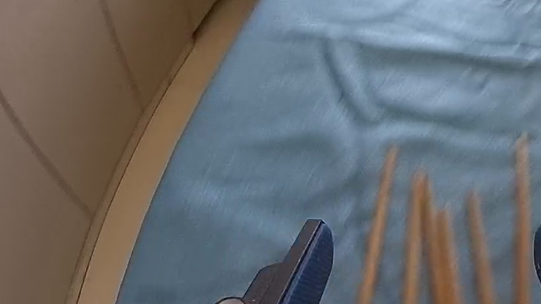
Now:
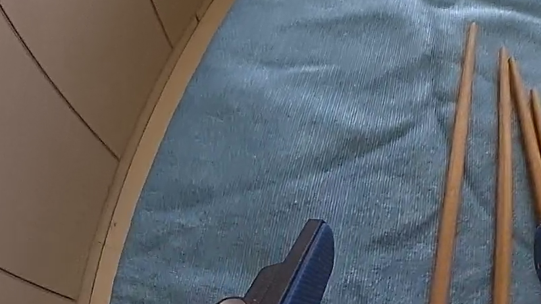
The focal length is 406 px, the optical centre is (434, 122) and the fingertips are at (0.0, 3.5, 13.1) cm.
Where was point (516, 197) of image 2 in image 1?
[421, 301]
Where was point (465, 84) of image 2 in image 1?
[381, 205]
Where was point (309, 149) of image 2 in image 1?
[250, 261]
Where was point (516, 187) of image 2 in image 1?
[422, 293]
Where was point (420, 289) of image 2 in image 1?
out of view
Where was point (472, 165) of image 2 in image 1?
[384, 276]
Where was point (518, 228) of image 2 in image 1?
out of view
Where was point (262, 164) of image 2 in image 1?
[214, 271]
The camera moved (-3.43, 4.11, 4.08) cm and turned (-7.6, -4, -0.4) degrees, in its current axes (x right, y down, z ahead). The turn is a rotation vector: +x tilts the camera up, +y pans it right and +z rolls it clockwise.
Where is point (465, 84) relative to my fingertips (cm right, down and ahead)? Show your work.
In image 1: (381, 205)
Lens distortion: small
Corrected for the turn = (381, 205) rotated by (7.6, 4, 0.4) degrees = (410, 149)
Shift in y = 149 - 84 = 65 px
Pixels from centre = 149 - 122 = 27 px
Depth = (focal length * move down - pixels from centre * move ahead) / shift = (406 * 4.11 - 27 * 4.08) / 65 = (1668.66 - 110.16) / 65 = 1558.5 / 65 = 24.0 cm
Right of the camera = (x - centre x) * depth / focal length = (465 - 434) * 24.0 / 406 = 1.8 cm
Down from the camera = (y - centre y) * depth / focal length = (84 - 122) * 24.0 / 406 = -2.2 cm
Offset = (right, down, depth) - fingertips = (1.8, -2.2, 24.0) - (0.0, 3.5, 13.1) = (1.8, -5.7, 10.9) cm
Between the fingers? no
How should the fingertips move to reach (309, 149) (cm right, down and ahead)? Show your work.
In image 1: (250, 261)
Lens distortion: too large to triangulate
Depth by eye ≈ 19.9 cm
Right of the camera ≈ -6.4 cm
Down from the camera ≈ 1.3 cm
Offset = (right, down, depth) - fingertips = (-6.4, 1.3, 19.9) - (0.0, 3.5, 13.1) = (-6.4, -2.2, 6.8) cm
Between the fingers? no
